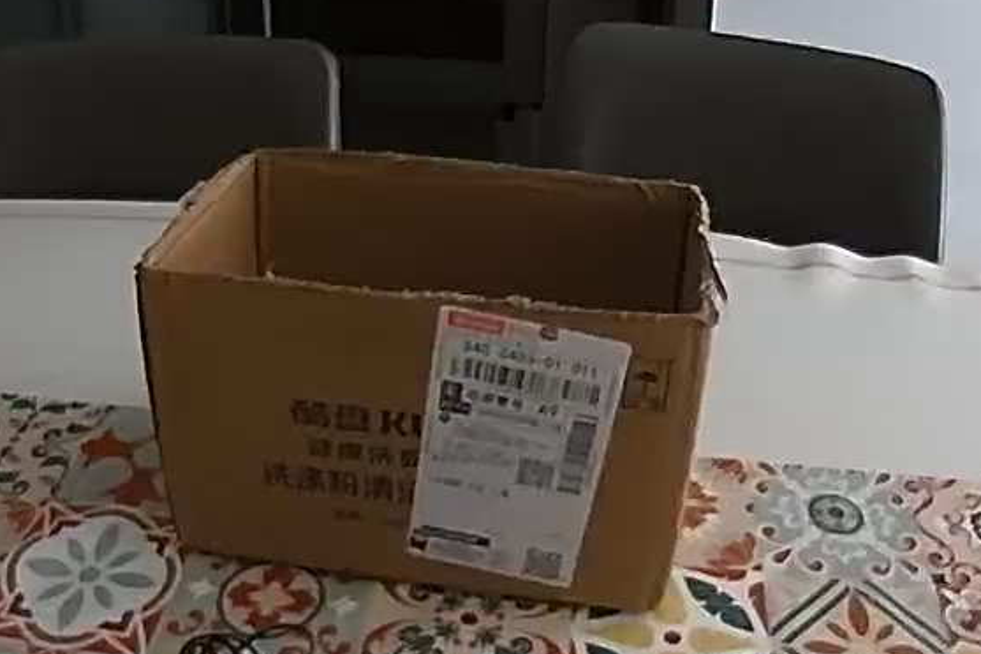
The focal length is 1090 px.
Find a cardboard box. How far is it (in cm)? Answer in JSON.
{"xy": [409, 367], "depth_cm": 42.2}
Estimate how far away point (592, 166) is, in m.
0.982
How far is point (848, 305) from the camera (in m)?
0.745
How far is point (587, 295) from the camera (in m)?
0.547
